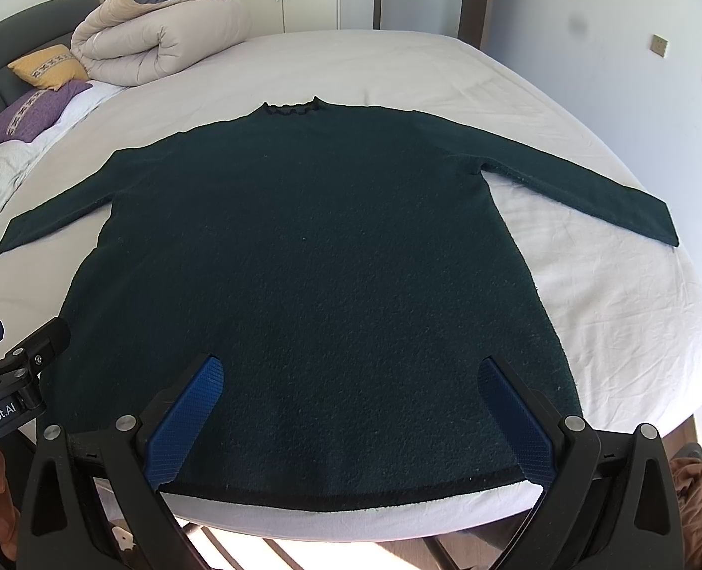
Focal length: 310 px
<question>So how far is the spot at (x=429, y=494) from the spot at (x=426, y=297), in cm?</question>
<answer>16.9 cm</answer>
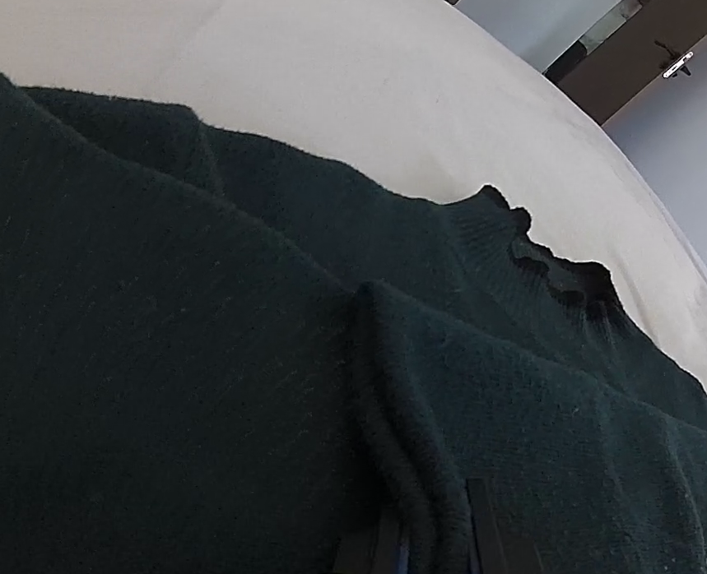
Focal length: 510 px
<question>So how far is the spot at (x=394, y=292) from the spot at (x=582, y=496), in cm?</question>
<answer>7.6 cm</answer>
